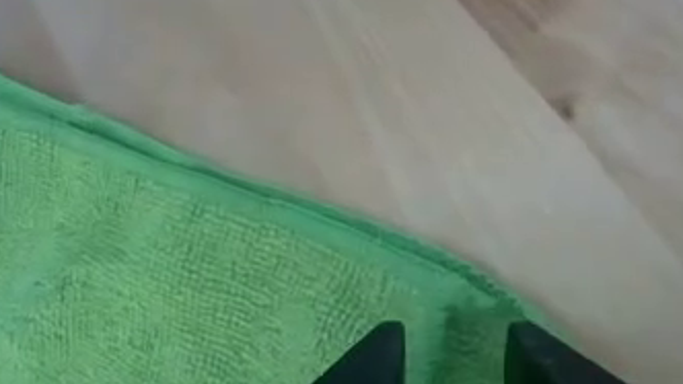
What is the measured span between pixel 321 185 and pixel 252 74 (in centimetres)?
3.5

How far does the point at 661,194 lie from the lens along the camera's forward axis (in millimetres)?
107

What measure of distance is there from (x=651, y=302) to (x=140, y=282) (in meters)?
0.115

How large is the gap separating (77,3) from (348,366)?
0.162m

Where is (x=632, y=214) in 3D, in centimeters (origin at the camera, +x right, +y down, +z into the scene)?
(4.9, 0.4, 10.9)

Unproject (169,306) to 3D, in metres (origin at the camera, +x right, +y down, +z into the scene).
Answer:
(-0.040, 0.027, 0.157)

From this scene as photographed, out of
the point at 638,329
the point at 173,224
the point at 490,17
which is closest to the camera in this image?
the point at 638,329

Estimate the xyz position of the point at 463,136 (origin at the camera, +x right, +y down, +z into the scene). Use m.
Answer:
(0.024, -0.011, 0.129)

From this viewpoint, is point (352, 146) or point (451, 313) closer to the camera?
point (451, 313)

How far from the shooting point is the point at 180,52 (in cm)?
17.7

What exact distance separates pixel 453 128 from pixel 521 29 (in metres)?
0.022

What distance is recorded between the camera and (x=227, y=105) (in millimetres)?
164

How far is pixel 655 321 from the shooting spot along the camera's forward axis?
0.339ft

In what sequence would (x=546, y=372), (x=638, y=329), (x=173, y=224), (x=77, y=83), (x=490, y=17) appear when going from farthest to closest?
(x=77, y=83), (x=173, y=224), (x=490, y=17), (x=638, y=329), (x=546, y=372)

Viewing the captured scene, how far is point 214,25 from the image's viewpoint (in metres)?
0.171

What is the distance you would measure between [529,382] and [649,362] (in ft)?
0.102

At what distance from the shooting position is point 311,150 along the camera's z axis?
0.485ft

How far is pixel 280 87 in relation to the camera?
15.6 centimetres

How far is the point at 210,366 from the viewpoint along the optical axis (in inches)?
5.83

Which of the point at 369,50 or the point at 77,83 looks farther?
the point at 77,83

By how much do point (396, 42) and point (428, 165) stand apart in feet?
0.092

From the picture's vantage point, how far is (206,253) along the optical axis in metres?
0.154

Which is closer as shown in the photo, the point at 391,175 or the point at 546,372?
the point at 546,372
